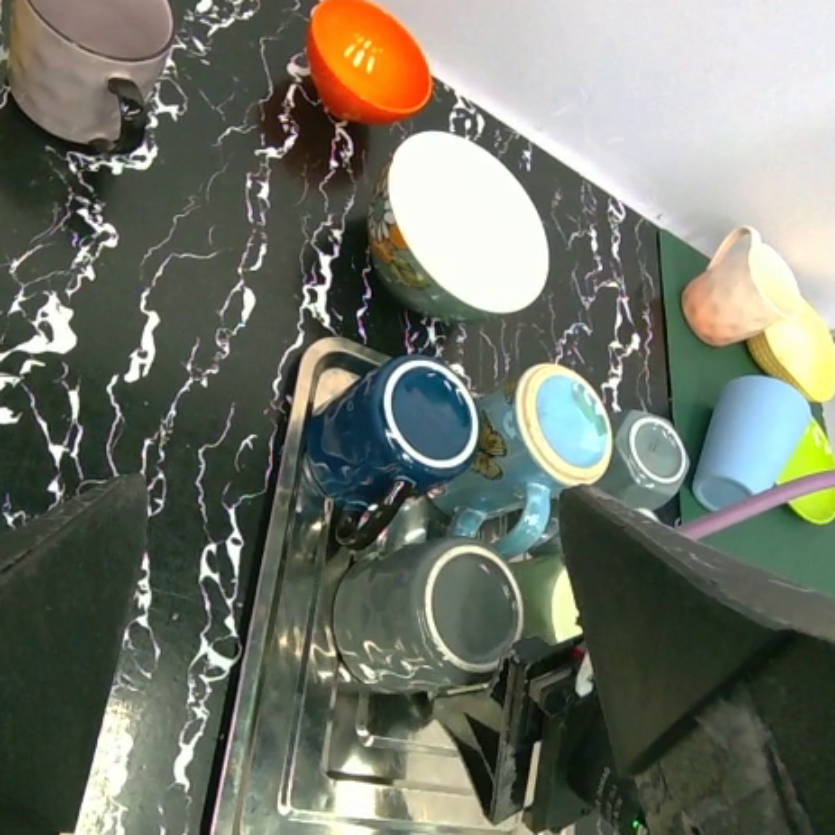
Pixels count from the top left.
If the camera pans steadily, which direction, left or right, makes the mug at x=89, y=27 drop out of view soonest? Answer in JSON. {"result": "right"}
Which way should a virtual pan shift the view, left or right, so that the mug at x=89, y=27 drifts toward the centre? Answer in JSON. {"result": "left"}
